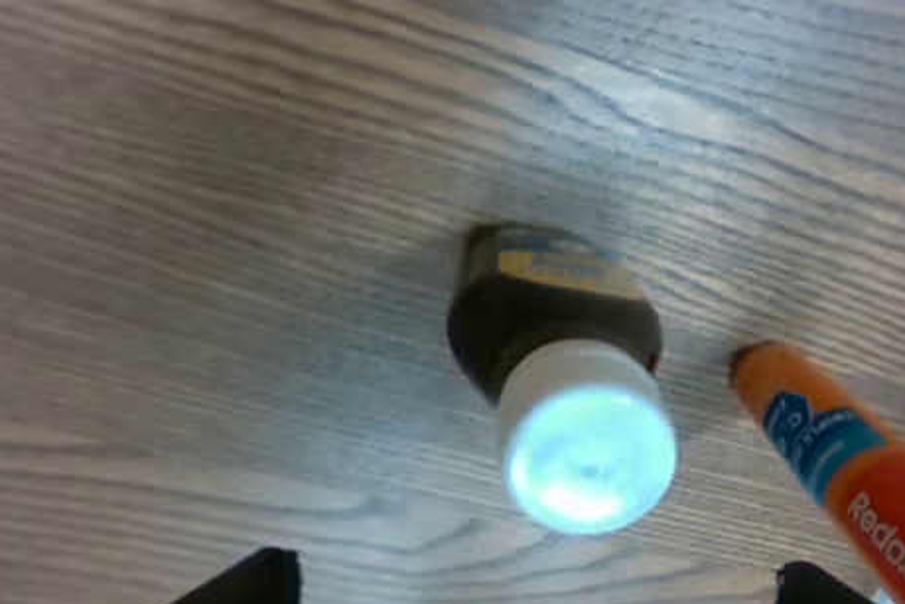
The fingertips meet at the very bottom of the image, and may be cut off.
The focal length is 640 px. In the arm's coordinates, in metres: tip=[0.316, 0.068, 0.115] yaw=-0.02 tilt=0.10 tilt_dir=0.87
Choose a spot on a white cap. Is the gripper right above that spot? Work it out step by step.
White cap: pixel (586, 437)
Where the gripper would land: (523, 522)
Offset right in the image ≈ 0.010 m
Offset up in the image ≈ 0.017 m
Image right, in the arm's axes = (cos(yaw), sin(yaw)) = (cos(-0.02), sin(-0.02)) = (1.000, -0.020)
Image up, in the arm's axes = (-sin(yaw), cos(yaw)) = (0.020, 1.000)
Move = offset right × image right + offset up × image up = 0.010 × (1.000, -0.020) + 0.017 × (0.020, 1.000) = (0.010, 0.017) m
Target = tip + move = (0.316, 0.068) + (0.010, 0.017) = (0.326, 0.085) m
Length of the move = √(0.010² + 0.017²) = 0.01972 m
Lined up (within 0.02 m)? 0.01972 < 0.02, so yes
